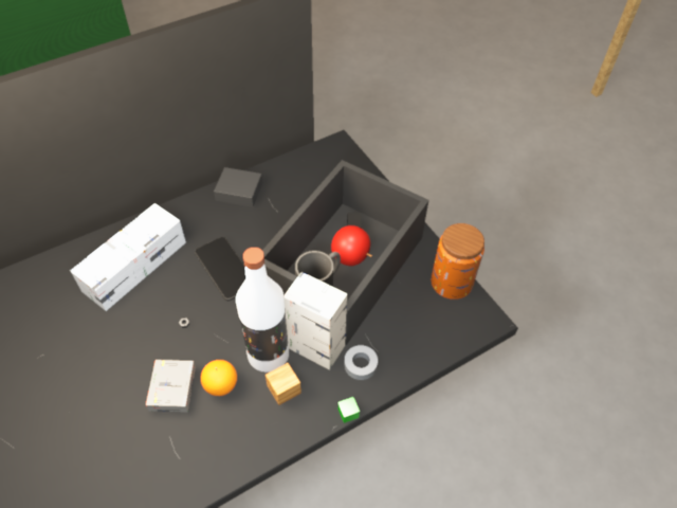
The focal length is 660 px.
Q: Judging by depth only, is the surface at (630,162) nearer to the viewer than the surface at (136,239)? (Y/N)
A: N
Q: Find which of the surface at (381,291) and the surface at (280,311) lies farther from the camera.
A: The surface at (381,291)
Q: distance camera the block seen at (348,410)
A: Approximately 1.11 m
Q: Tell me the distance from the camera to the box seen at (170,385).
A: Approximately 1.14 m
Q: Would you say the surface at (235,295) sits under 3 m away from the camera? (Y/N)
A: Y
